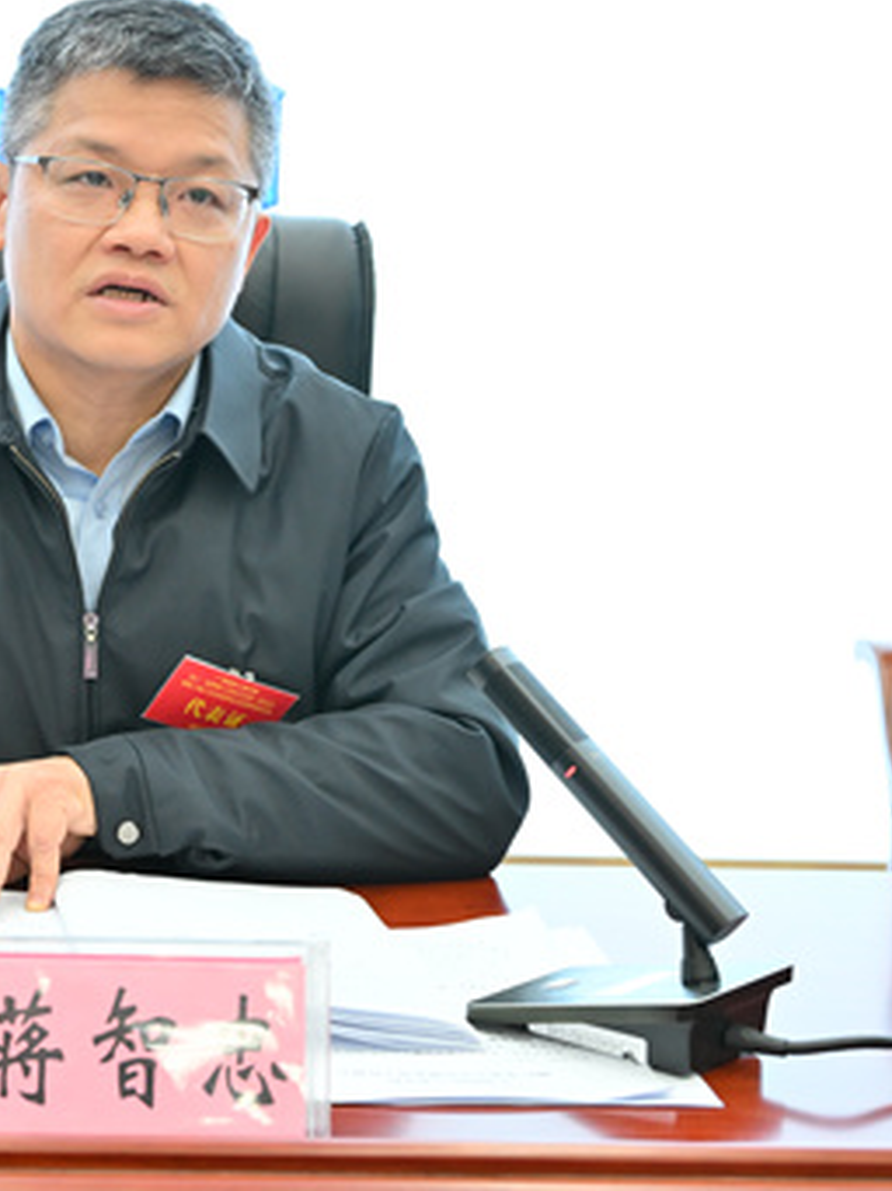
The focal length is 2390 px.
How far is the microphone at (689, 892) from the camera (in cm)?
130.1
